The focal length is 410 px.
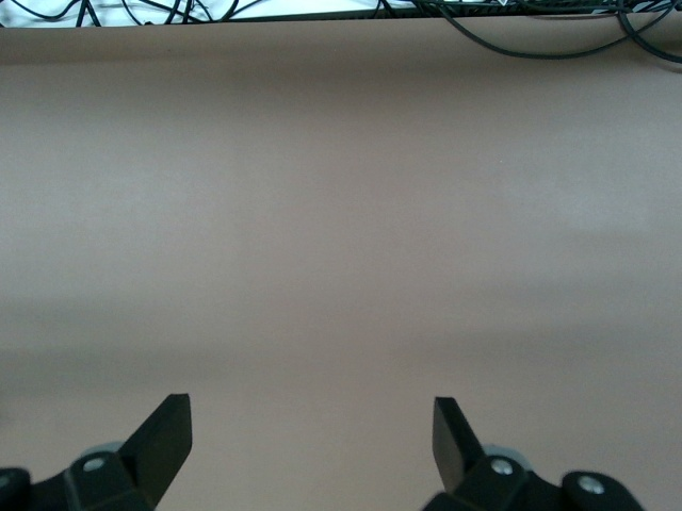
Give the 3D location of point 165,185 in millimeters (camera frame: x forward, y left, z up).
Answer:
(545, 236, 95)

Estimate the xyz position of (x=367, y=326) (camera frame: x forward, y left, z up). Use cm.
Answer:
(55.6, -3.2, -9.3)

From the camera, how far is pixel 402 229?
546 mm

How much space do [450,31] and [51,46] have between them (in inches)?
20.45

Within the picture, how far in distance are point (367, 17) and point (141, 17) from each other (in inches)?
11.83

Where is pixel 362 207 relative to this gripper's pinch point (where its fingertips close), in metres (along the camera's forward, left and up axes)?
(0.381, -0.036, 0.126)

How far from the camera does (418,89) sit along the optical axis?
53.4 cm

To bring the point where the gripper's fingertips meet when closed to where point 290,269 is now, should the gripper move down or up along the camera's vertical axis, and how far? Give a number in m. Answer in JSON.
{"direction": "up", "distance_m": 0.043}

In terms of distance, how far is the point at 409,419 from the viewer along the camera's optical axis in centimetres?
56.5

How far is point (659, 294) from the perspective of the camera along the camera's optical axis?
54.9 centimetres

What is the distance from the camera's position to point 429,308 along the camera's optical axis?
0.553m

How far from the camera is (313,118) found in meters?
0.537

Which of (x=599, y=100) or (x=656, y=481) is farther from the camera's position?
(x=656, y=481)

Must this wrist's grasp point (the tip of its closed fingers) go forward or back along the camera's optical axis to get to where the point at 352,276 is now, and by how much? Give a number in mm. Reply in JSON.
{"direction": "forward", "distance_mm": 387}

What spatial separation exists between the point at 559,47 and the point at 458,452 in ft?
1.907

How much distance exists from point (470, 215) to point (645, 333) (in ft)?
0.948

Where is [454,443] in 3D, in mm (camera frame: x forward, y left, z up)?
(118, -32, -54)

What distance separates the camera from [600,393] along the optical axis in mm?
560

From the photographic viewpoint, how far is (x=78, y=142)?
0.542m

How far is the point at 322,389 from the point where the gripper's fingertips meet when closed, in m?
0.417

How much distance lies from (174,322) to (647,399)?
655 mm

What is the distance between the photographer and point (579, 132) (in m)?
0.535
